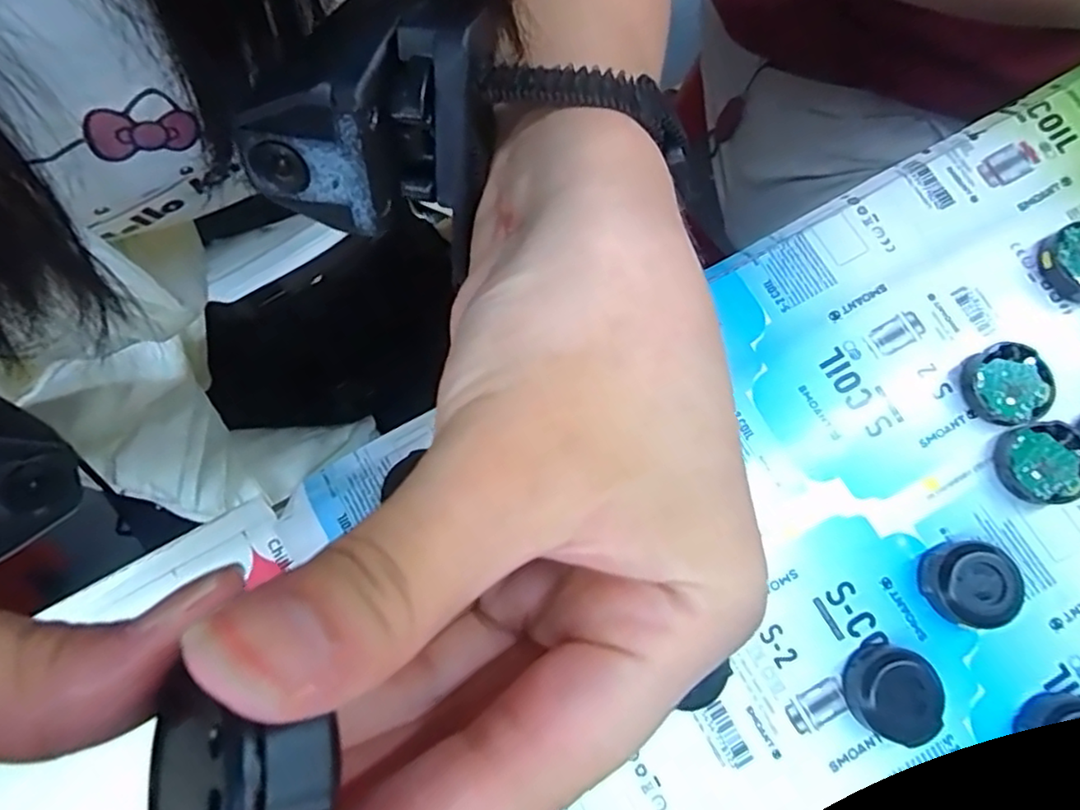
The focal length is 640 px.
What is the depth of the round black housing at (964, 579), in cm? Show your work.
Opposite edges: (917, 583), (1024, 583)
Physical span ≈ 3.8 cm
Span in pixels = 1024 - 917 = 107 px
Depth = focal length × physical span / span in pixels = 640 × 3.8 / 107 = 22.7 cm
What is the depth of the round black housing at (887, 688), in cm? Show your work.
Opposite edges: (893, 645), (893, 742)
Physical span ≈ 3.3 cm
Span in pixels = 742 - 645 = 97 px
Depth = focal length × physical span / span in pixels = 640 × 3.3 / 97 = 21.8 cm
